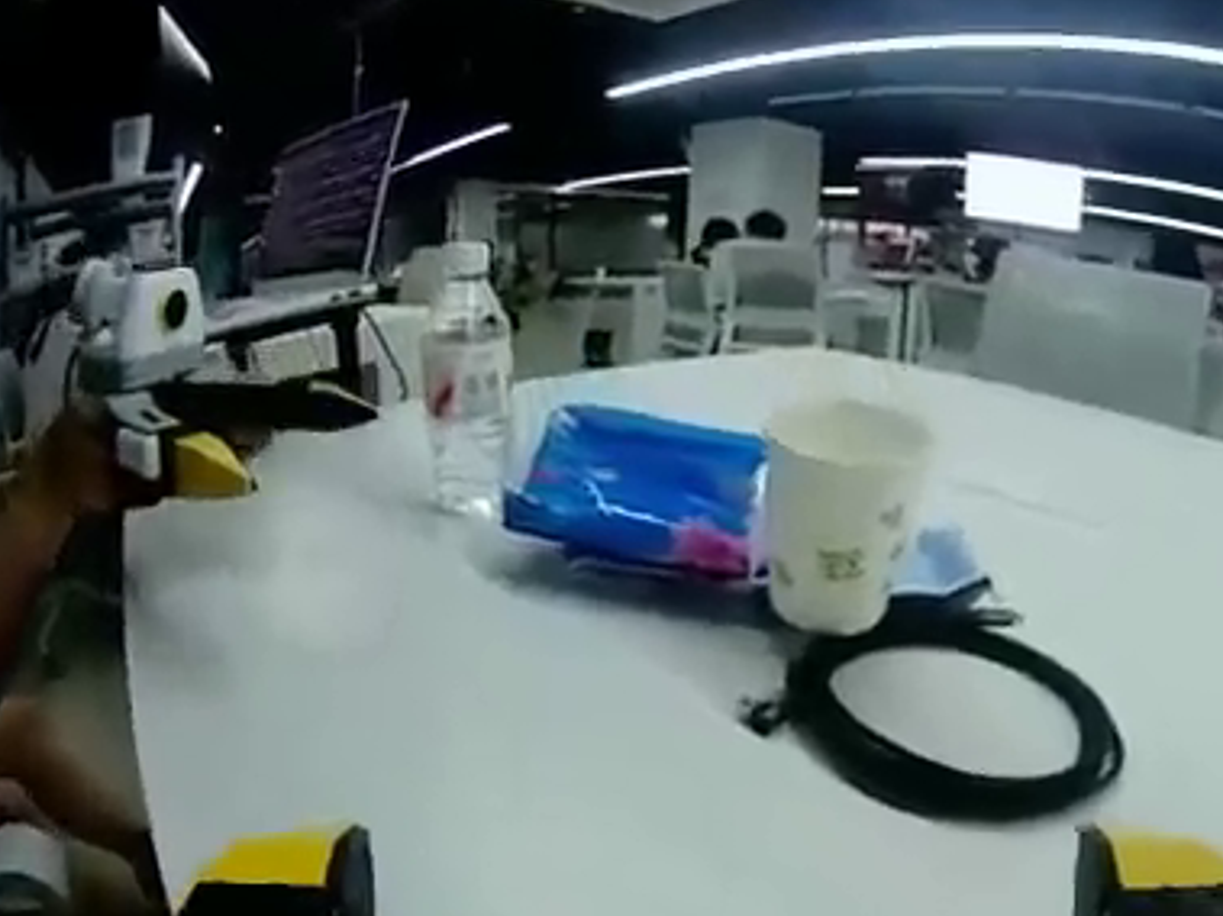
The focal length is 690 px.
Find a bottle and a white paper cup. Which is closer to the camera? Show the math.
Bottle: at (466, 353), depth ≈ 40.2 cm
White paper cup: at (847, 475), depth ≈ 24.8 cm
Compare the depths: 24.8 < 40.2
Closer to the camera: white paper cup
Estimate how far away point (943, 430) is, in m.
0.738
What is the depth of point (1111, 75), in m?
2.961
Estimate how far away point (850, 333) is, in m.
3.212
